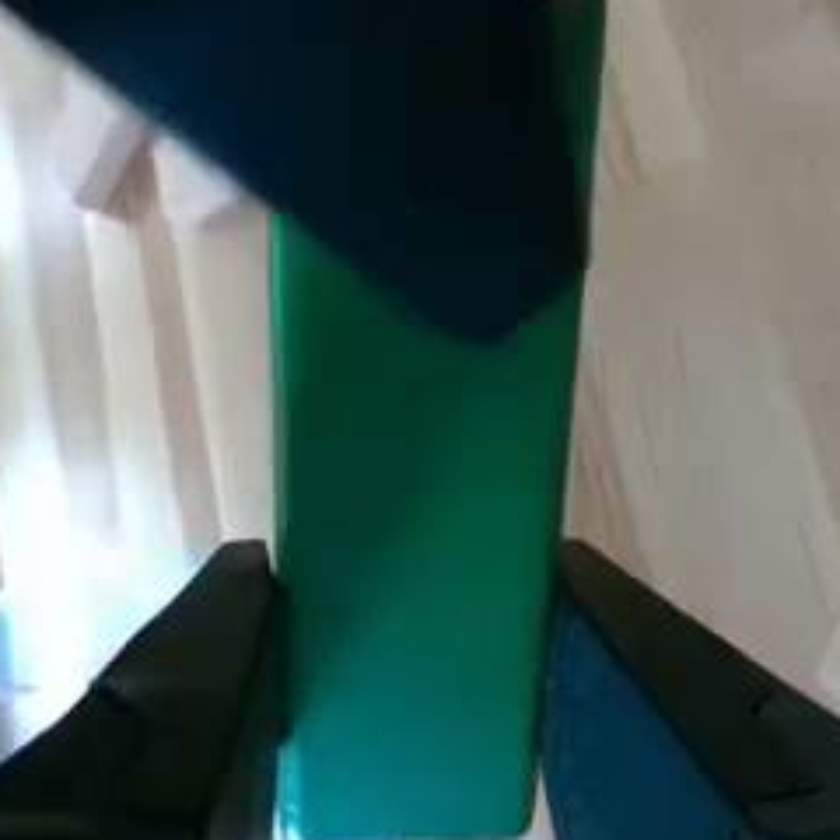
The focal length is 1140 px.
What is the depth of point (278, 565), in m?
0.093
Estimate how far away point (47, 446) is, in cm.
42.4
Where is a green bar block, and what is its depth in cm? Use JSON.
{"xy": [421, 414], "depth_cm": 8.7}
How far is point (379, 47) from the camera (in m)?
0.070
